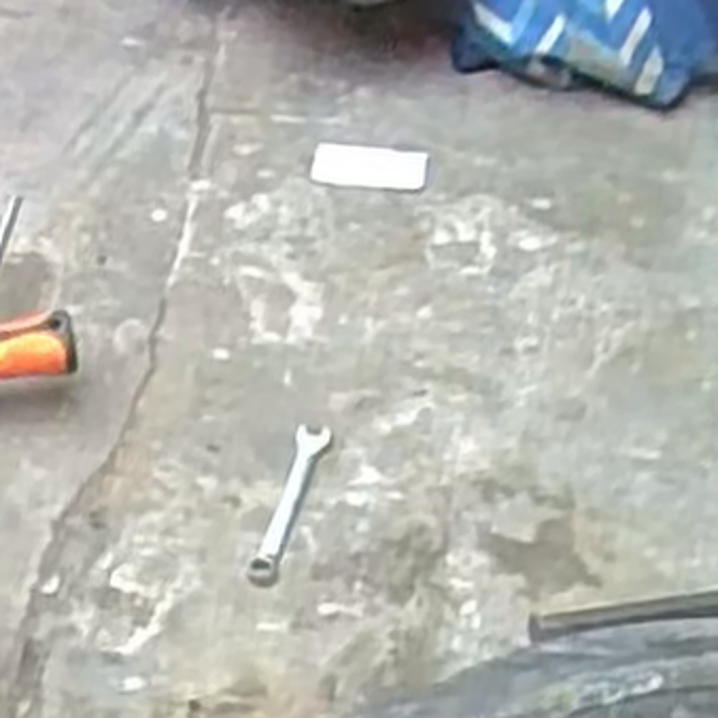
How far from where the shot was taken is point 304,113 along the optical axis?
1.24 meters

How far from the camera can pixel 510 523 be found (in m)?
0.94

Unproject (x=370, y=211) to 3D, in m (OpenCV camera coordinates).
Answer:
(0.008, -0.110, 1.151)

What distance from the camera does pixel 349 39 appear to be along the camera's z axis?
130.3 cm

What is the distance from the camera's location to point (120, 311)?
1.05 meters

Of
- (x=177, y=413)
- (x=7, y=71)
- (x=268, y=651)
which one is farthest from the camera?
(x=7, y=71)

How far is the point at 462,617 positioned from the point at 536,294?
0.962ft

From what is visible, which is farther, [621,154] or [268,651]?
[621,154]

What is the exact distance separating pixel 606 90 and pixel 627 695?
755 millimetres

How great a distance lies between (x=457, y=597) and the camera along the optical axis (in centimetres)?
89.6

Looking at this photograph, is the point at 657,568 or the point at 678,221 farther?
the point at 678,221

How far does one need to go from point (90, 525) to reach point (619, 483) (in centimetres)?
32.8

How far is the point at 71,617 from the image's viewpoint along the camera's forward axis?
0.86 m

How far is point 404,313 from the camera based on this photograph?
3.526 ft

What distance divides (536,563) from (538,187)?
373 millimetres

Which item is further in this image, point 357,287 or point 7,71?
point 7,71

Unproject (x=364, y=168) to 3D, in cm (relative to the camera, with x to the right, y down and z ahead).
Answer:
(0.4, -14.7, 118.9)

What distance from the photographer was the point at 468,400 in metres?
1.01

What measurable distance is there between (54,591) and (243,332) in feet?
0.82

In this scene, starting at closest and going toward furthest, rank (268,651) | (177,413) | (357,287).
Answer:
1. (268,651)
2. (177,413)
3. (357,287)

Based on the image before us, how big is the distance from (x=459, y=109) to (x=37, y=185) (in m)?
0.36

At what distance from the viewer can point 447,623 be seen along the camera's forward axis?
2.899 feet

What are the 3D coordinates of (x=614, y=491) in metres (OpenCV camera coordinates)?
(0.158, 0.082, 0.968)
